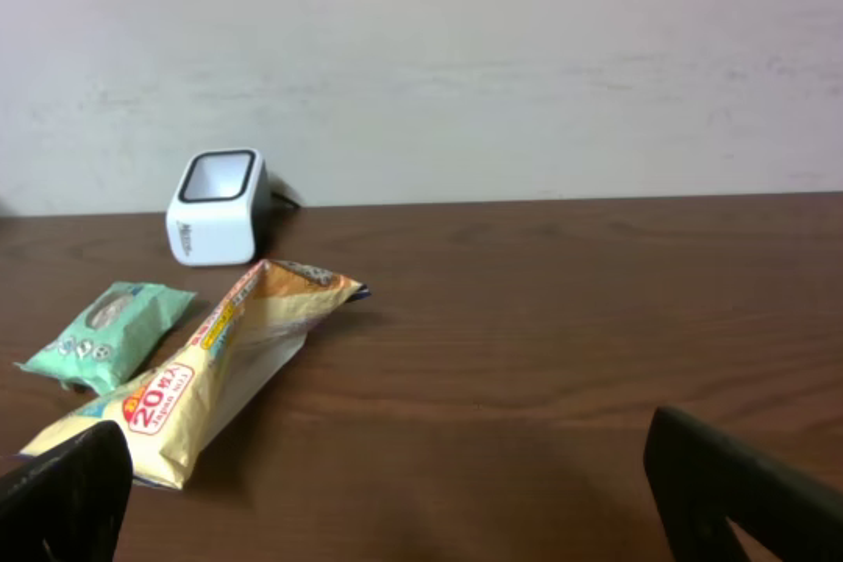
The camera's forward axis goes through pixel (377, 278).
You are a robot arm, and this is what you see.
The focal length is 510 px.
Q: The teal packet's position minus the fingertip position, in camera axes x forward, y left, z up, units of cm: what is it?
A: (26.5, 19.5, -1.3)
